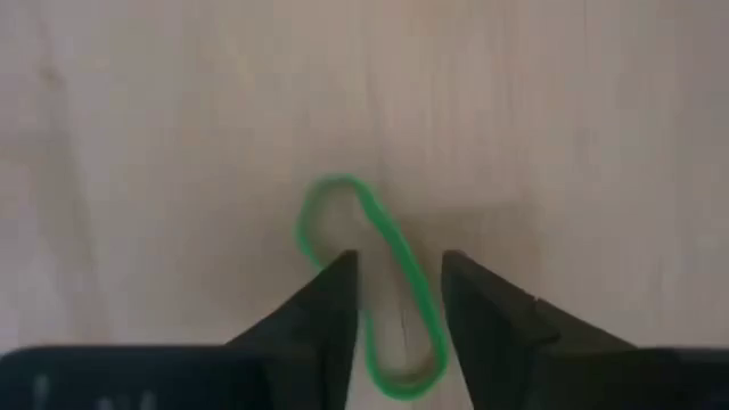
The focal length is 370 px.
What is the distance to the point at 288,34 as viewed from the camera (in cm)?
10.4

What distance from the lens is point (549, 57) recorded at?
10.5 cm

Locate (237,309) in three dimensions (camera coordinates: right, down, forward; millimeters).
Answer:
(-38, 33, 112)

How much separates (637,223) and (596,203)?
0.014 metres

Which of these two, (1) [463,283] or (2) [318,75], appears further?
(2) [318,75]

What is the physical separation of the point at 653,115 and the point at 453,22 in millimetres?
65

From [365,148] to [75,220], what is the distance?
90 millimetres

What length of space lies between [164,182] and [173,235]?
1.6cm

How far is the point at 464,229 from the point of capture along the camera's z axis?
110mm

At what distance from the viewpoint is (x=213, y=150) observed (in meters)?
0.108

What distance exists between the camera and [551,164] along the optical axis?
10.8 cm

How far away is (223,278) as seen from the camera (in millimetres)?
111

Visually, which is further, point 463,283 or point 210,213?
point 210,213

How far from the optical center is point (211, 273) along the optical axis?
111mm

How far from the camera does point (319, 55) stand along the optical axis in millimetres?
105

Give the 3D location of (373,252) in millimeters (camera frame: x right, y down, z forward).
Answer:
(3, 15, 110)
